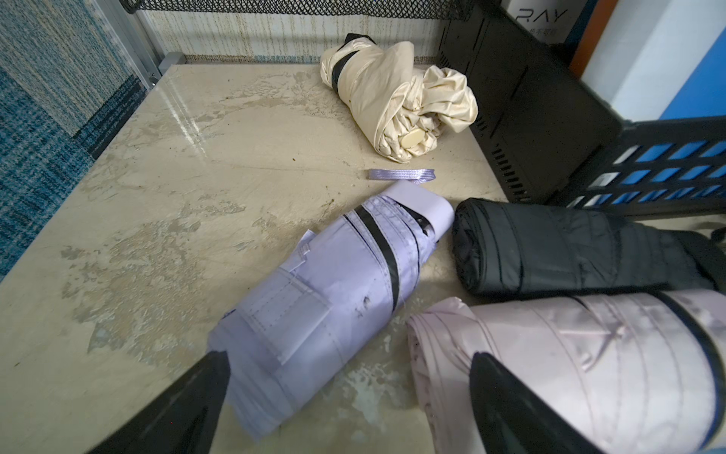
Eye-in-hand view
the spot at [598, 409] depth value = 9.0 cm.
sensor-to-spot at [391, 293] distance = 13.6 cm.
the spot at [485, 320] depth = 11.4 cm.
closer: the spot at [338, 422] or the spot at [465, 367] = The spot at [465, 367].
camera depth of the spot at [498, 423] = 8.3 cm.
straight-line distance the spot at [286, 386] to the spot at [485, 320] = 9.1 cm.
